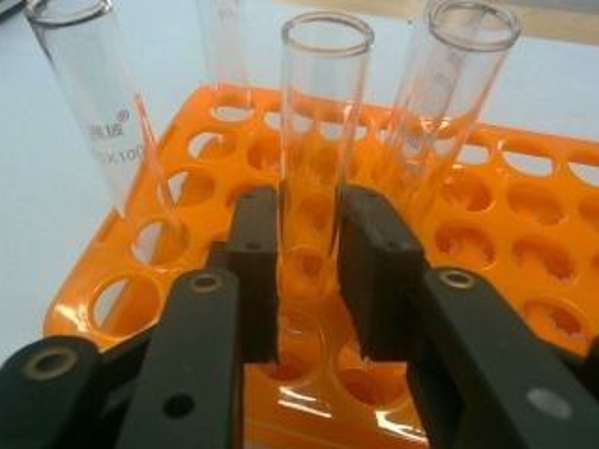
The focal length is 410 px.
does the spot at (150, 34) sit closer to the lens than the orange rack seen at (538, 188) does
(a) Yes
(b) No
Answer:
(b)
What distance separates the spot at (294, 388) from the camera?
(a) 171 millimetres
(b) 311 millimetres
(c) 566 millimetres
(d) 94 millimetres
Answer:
(d)
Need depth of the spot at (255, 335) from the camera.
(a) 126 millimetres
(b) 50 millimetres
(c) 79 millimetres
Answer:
(c)
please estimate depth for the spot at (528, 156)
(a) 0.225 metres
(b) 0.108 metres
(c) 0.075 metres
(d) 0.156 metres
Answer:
(d)
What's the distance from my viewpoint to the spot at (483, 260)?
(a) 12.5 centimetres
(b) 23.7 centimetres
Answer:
(a)
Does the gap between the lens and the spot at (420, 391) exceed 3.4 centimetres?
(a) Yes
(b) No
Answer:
(a)
